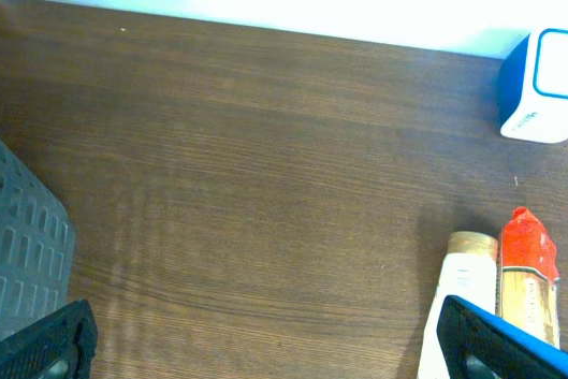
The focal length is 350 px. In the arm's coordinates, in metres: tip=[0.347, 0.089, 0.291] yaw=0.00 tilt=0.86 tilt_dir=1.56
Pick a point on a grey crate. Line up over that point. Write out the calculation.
Grey crate: pixel (0, 234)
Where the gripper would land: (262, 335)
Gap right in the image ≈ -0.203 m
Gap up in the image ≈ 0.067 m
Image right, in the arm's axes = (cos(yaw), sin(yaw)) = (cos(0.00), sin(0.00)) = (1.000, 0.000)
Image up, in the arm's axes = (-sin(yaw), cos(yaw)) = (0.000, 1.000)
Move = gap right × image right + gap up × image up = -0.203 × (1.000, 0.000) + 0.067 × (0.000, 1.000) = (-0.203, 0.067) m
Target = tip + move = (0.347, 0.089) + (-0.203, 0.067) = (0.144, 0.156) m
Length of the move = √((-0.203)² + 0.067²) = 0.214 m
Lined up before moving (within 0.02 m)? 0.214 ≥ 0.02, so no
